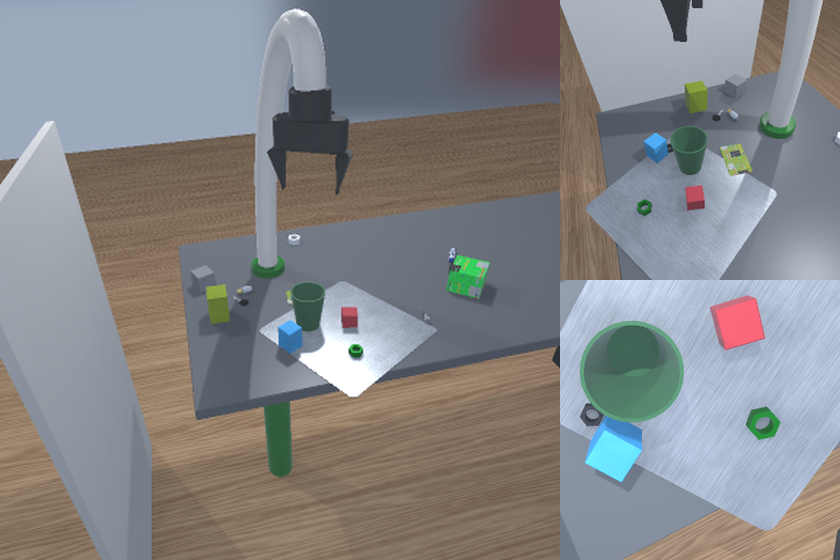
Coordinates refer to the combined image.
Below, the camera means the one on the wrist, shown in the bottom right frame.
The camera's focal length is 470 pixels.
[INFO] depth at the nut near x=587, y=420: 0.429 m
[INFO] farther of the spot at x=711, y=311 and the spot at x=638, y=559: the spot at x=638, y=559
[INFO] the spot at x=782, y=514 z distance from camera: 0.495 m
